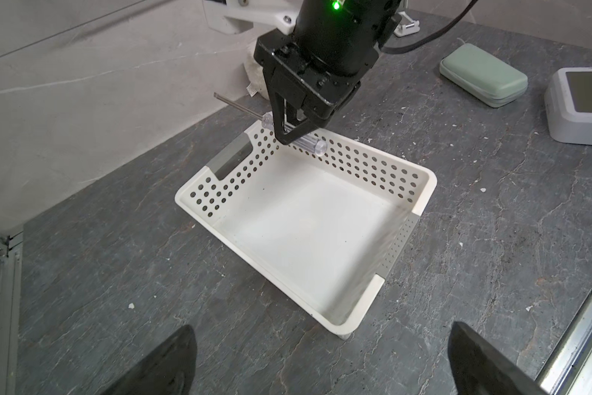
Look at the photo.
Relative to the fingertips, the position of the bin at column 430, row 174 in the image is higher.
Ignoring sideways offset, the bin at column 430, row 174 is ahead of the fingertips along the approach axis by 23.0 cm.
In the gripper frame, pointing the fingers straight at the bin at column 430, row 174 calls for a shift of 13.3 cm to the right and 2.8 cm down.
